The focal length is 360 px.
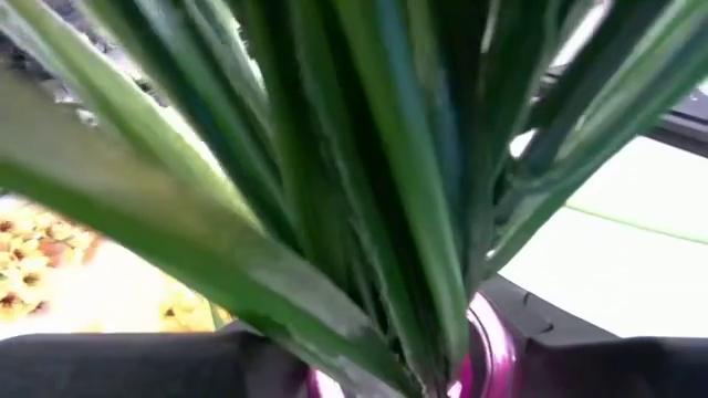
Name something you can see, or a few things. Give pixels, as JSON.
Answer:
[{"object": "green stems", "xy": [386, 189]}]

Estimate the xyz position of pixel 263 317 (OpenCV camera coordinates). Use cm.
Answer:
(-1.7, 2.0, 6.2)

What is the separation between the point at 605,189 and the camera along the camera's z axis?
0.767 feet

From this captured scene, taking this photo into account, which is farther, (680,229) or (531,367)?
(680,229)

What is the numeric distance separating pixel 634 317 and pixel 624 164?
115 mm

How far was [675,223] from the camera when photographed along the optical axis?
8.21 inches

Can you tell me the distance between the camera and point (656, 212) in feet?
0.708

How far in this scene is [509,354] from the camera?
0.070 meters

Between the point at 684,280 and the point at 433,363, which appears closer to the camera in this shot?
the point at 433,363

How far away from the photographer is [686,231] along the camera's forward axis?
20.4cm

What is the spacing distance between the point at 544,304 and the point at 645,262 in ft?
0.587

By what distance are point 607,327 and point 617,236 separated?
6.0 cm

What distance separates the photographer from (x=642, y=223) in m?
0.213

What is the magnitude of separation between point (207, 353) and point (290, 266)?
25 millimetres

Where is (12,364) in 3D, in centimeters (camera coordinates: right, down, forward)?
(-3.4, 1.6, 3.4)

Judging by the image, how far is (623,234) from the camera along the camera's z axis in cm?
21.1

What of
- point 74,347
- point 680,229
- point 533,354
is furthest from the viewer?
point 680,229

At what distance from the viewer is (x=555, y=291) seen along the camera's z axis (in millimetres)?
197
